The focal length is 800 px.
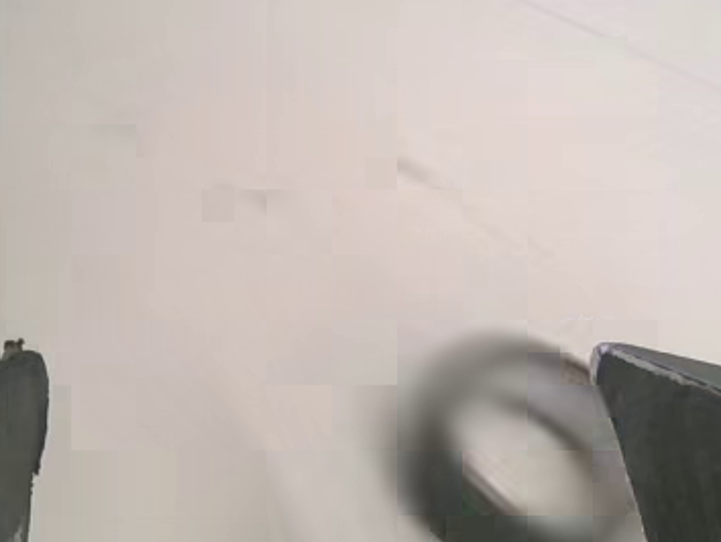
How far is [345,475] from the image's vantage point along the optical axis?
16.1 cm

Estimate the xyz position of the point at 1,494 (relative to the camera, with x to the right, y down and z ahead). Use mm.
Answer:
(-36, 22, 77)

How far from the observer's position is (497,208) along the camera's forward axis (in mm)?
237

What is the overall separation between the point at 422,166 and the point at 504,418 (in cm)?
9.2

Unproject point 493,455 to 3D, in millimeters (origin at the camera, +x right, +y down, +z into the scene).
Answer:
(28, 39, 172)

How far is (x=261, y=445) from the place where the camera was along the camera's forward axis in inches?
6.32

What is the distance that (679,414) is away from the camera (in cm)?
8.6

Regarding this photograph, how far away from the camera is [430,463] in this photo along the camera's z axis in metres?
0.168

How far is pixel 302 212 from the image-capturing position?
0.217m

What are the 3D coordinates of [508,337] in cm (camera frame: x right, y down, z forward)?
(3.5, 1.6, 19.8)

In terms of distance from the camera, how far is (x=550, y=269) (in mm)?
222

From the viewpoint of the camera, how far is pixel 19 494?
84 millimetres

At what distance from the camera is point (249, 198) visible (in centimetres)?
21.6
